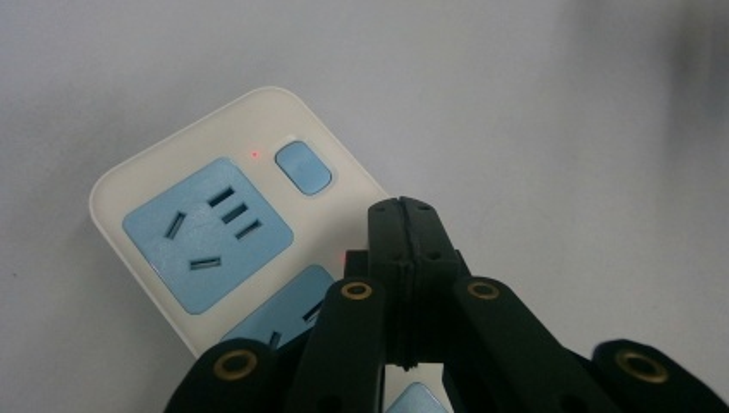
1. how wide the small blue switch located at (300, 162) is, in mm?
11
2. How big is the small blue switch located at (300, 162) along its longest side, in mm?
18
